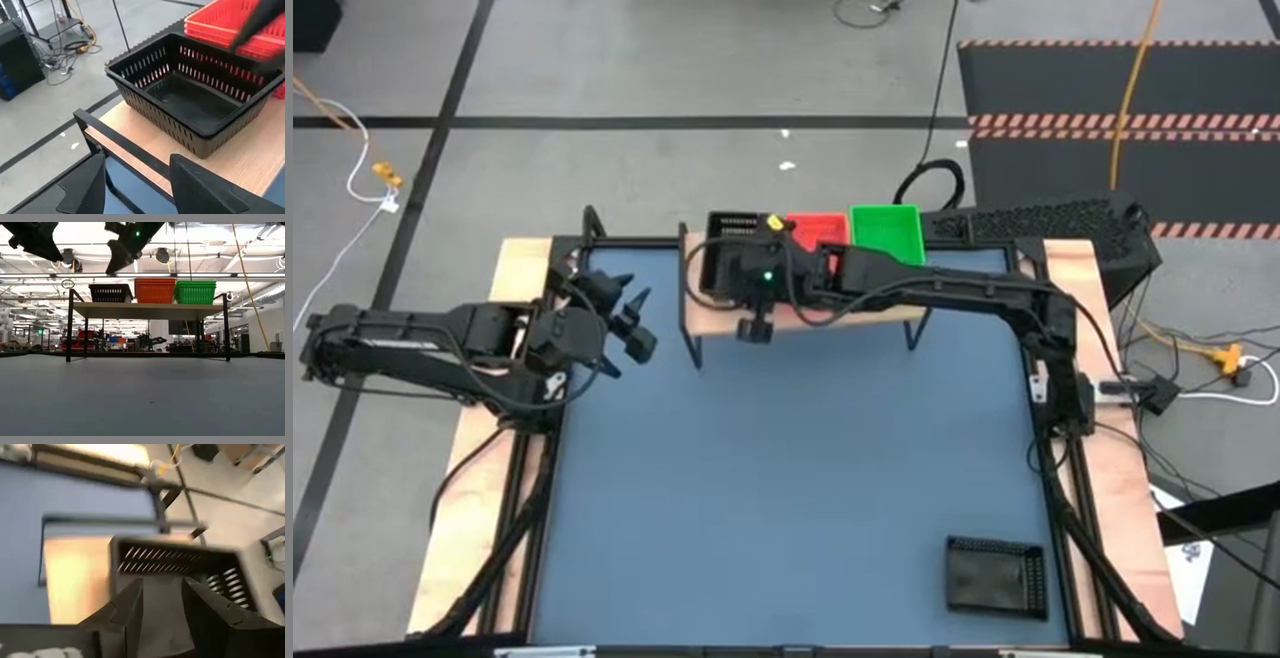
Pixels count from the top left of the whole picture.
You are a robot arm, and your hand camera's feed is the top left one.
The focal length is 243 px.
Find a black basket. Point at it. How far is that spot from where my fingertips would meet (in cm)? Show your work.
Where the fingertips would meet: at (139, 164), depth ≈ 11.0 cm
Black basket: at (197, 97), depth ≈ 30.6 cm
Ahead = object depth − fingertip depth = 30.6 − 11.0 = 19.6 cm
Right of the fingertips ≈ 9.2 cm
Down from the fingertips ≈ -5.0 cm
Total distance = √(ahead² + right² + down²) = √(19.6² + 9.2² + (-5.0)²) = 22.2 cm
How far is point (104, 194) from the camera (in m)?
0.095
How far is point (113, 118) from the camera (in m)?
0.316
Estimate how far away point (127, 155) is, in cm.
26.7
